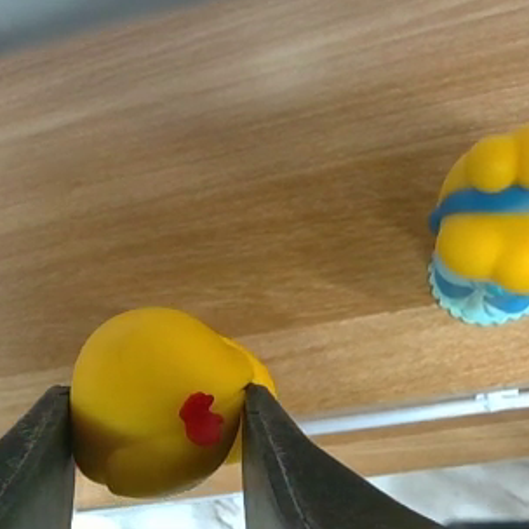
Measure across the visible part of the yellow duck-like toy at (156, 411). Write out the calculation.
Physical size ≈ 3.8 cm
Edge pixels: (114, 491), (203, 323)
Apparent size = sqrt((203 - 114)^2 + (491 - 323)^2) = 190 px
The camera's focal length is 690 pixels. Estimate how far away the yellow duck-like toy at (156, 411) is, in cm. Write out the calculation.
Distance from the camera = focal length * physical size / apparent size = 690 * 3.8 / 190 = 13.8 cm
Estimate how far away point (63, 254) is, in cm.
19.9
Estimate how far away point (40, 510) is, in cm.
10.0
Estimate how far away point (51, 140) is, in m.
0.211
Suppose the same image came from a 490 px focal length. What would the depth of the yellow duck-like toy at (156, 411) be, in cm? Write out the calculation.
Distance from the camera = focal length * physical size / apparent size = 490 * 3.8 / 190 = 9.8 cm
